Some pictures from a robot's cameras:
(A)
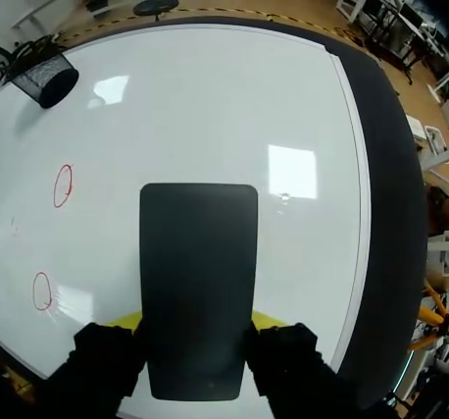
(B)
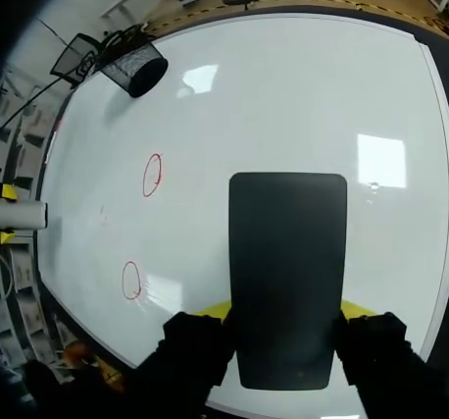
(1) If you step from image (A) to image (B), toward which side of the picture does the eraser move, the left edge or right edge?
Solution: right edge
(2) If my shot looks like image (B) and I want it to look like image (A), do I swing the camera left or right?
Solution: right
